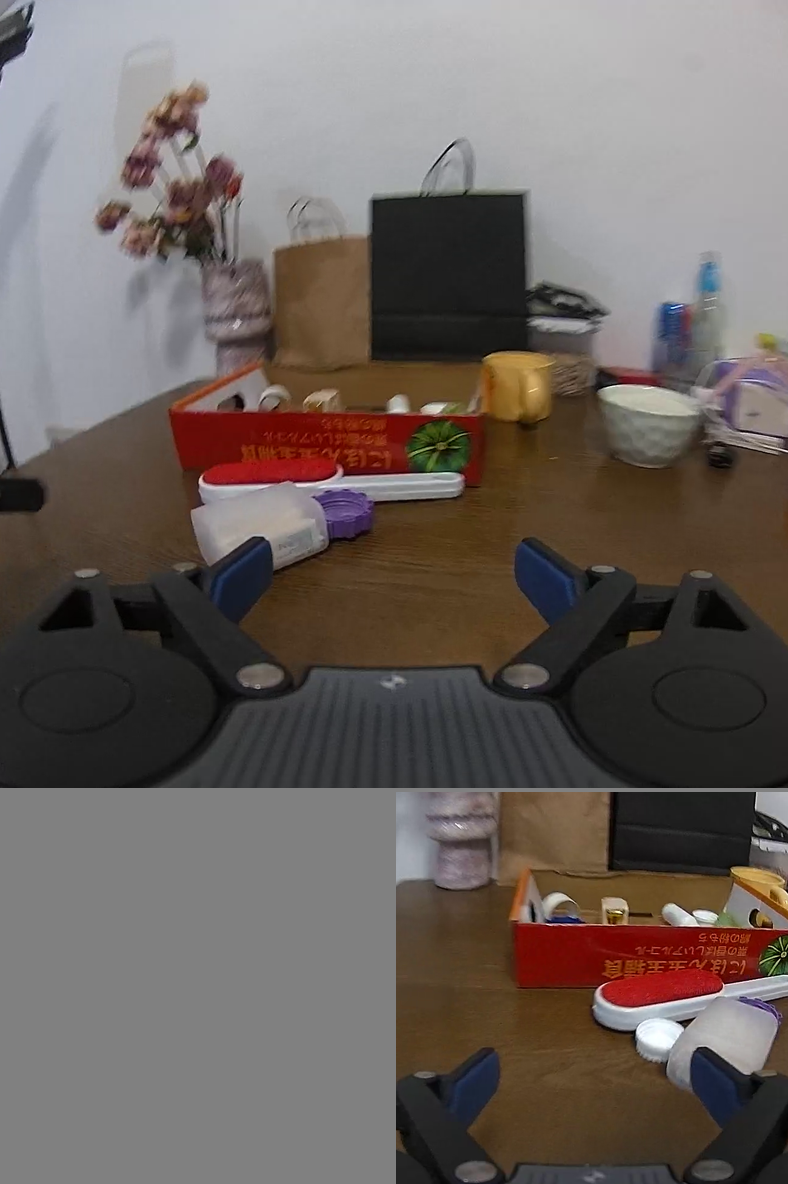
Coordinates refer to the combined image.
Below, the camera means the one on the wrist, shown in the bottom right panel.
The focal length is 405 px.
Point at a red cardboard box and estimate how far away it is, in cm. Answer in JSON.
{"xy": [651, 957], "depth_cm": 40.4}
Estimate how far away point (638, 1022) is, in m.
0.34
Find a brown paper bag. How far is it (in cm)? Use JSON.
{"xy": [551, 811], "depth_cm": 71.4}
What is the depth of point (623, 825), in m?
0.69
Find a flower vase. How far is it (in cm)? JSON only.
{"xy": [459, 831], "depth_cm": 66.3}
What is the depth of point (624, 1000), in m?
0.34
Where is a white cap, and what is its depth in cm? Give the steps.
Location: (657, 1034)
Edge pixels: (643, 1058), (665, 1019)
Size in pixels = sqrt((665 - 643)^2 + (1058 - 1019)^2) = 45 px
Real size ≈ 3.8 cm
Depth = focal length * real size / size in pixels = 405 * 3.8 / 45 = 34.2 cm
